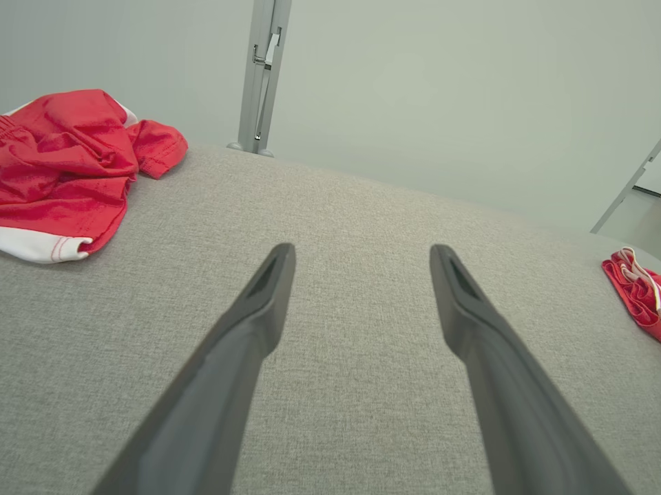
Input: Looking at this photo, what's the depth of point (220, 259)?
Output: roughly 25.6 centimetres
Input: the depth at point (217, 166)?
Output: roughly 38.0 centimetres
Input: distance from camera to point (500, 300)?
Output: roughly 29.4 centimetres
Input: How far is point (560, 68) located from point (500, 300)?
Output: roughly 63.9 centimetres
